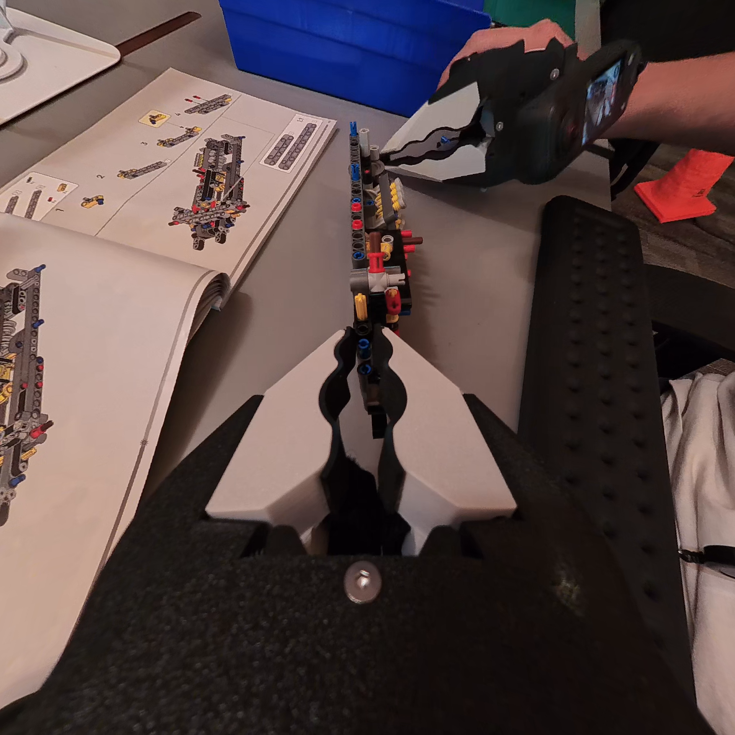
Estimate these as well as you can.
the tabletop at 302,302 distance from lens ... 23.8 cm
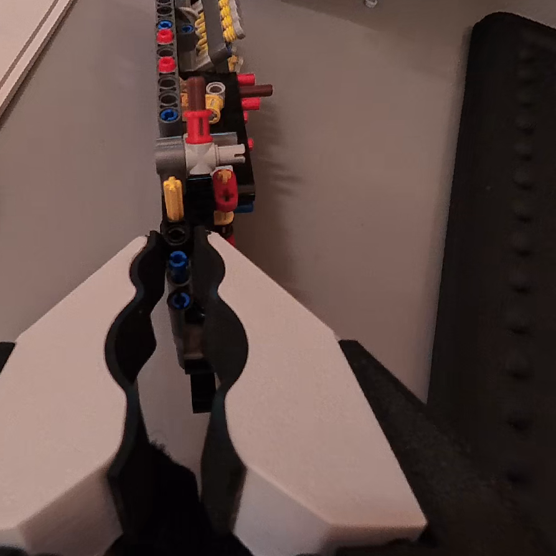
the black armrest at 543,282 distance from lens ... 25.8 cm
